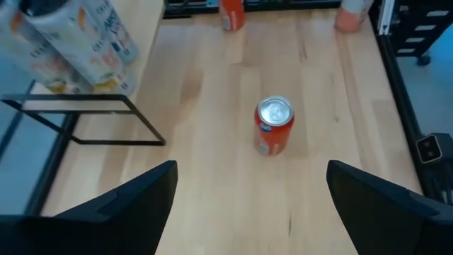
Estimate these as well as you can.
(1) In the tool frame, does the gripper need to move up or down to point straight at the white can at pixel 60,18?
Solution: Up.
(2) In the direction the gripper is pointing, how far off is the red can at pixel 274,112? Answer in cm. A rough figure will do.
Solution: Roughly 25 centimetres.
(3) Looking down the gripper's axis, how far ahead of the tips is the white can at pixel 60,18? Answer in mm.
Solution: Roughly 164 millimetres.
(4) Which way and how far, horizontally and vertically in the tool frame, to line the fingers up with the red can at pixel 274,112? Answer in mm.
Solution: Right by 60 millimetres, then down by 42 millimetres.
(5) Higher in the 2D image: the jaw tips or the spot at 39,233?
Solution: The jaw tips.
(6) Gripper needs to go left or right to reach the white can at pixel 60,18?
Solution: Left.
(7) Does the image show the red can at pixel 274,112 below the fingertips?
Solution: No.
